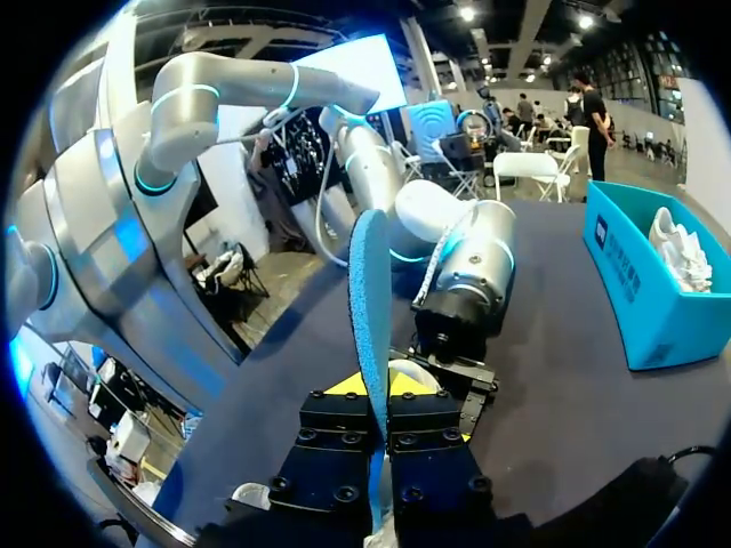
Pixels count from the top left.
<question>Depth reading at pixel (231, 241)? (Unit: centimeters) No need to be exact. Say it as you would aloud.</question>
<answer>One hundred eighty-seven centimetres.</answer>
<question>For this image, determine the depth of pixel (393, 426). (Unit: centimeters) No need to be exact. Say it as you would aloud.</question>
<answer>Seven centimetres.</answer>
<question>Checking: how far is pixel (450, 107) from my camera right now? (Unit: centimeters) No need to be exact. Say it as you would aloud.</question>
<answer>Two hundred twenty-eight centimetres.</answer>
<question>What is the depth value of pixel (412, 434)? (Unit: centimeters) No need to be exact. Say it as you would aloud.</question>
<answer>Seven centimetres.</answer>
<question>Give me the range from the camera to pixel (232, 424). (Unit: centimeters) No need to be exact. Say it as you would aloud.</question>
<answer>Twenty-nine centimetres.</answer>
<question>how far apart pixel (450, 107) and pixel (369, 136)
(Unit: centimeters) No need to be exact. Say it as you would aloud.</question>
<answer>Two hundred seventy centimetres.</answer>
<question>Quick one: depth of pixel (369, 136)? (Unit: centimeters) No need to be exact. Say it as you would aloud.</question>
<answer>Forty-four centimetres.</answer>
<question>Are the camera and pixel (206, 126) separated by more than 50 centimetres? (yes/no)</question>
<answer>No.</answer>
